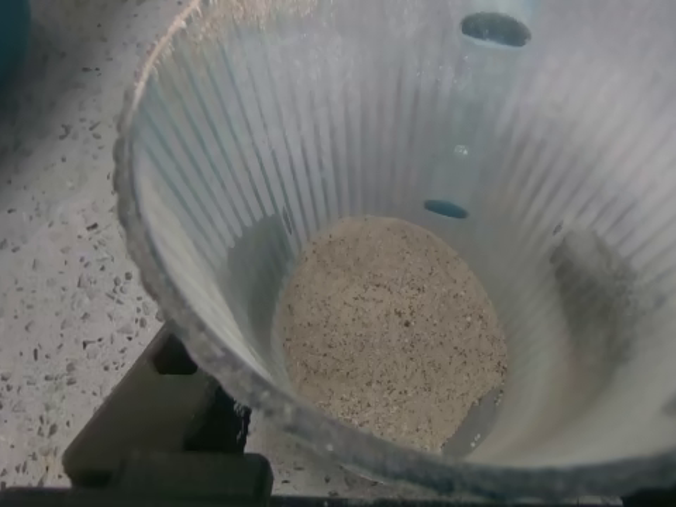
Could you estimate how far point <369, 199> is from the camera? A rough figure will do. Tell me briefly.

Roughly 16 cm from the viewpoint.

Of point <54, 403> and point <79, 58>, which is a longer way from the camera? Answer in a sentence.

My answer is point <79, 58>.

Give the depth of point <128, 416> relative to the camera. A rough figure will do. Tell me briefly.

Depth: 7 cm.

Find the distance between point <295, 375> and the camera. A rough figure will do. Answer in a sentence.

It's roughly 15 cm from the lens.

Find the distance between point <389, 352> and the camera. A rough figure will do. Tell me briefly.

About 15 cm.

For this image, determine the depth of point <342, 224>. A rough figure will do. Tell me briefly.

Looks like 16 cm.

